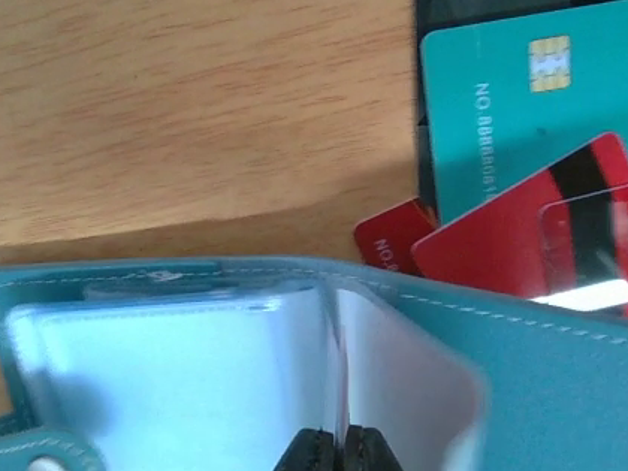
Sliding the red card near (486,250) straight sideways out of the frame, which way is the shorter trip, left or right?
Right.
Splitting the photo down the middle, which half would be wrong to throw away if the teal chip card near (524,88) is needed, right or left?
Right.
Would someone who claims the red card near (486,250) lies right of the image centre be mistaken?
No.
